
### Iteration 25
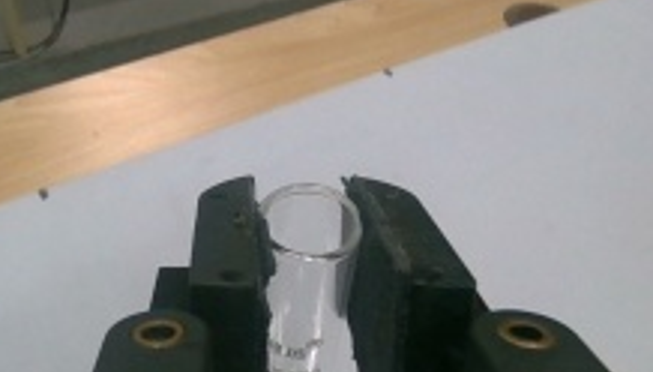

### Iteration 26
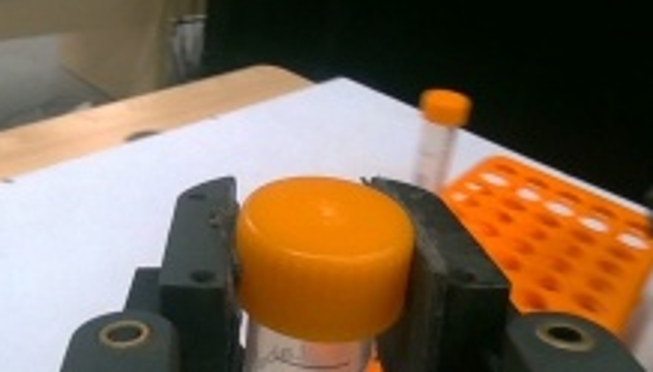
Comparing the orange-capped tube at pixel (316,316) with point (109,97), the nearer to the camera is the orange-capped tube at pixel (316,316).
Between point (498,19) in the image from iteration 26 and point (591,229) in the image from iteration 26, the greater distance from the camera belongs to point (498,19) in the image from iteration 26.
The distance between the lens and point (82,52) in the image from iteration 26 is 84.3 inches.
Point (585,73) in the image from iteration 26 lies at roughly 44.3 inches from the camera.
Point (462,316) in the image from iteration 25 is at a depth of 3.2 inches.
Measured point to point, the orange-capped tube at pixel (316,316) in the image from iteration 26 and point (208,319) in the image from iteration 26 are 0.6 inches apart.
